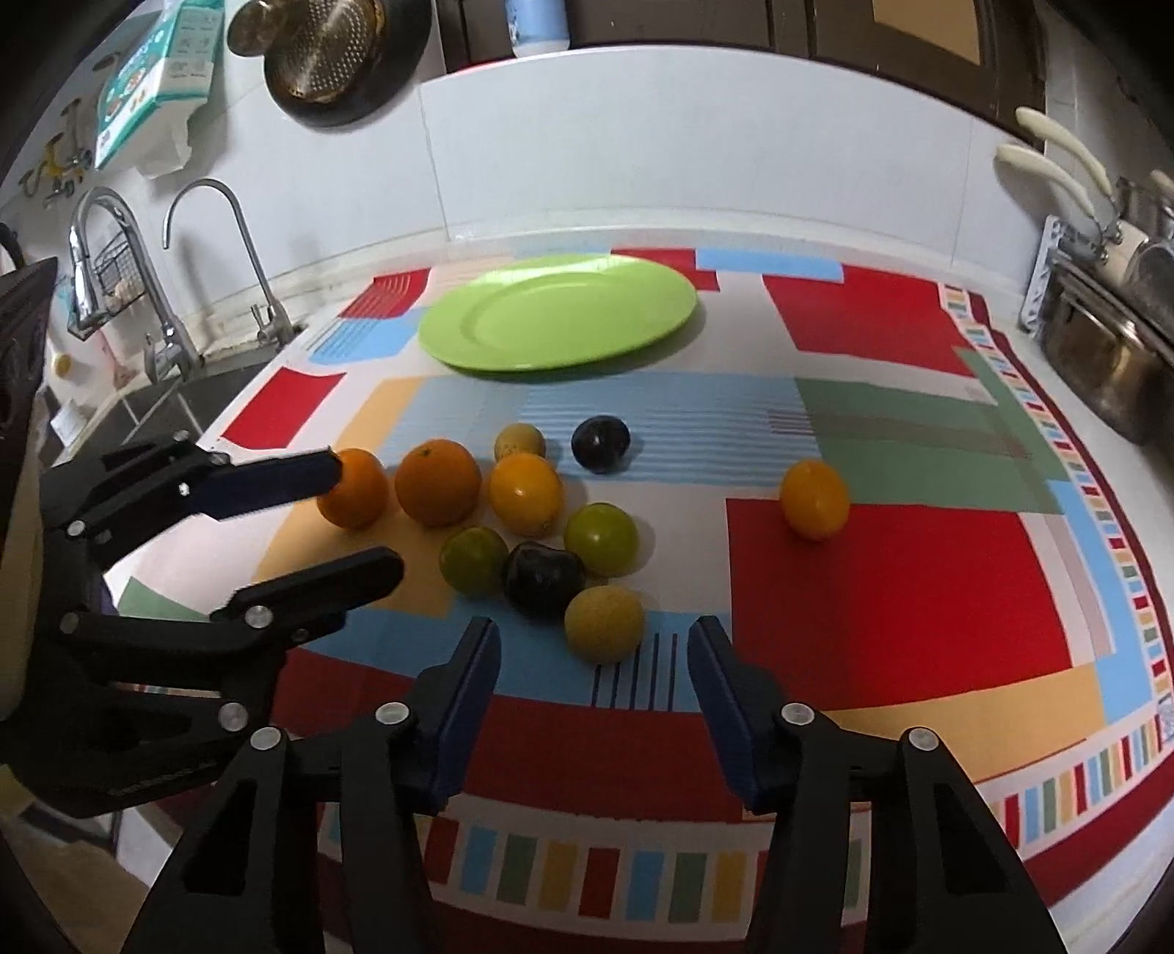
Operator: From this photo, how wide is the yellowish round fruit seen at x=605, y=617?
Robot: approx. 0.026 meters
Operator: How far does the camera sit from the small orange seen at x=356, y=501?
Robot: approx. 0.193 meters
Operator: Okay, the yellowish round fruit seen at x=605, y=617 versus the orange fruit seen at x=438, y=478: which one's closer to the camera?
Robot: the yellowish round fruit
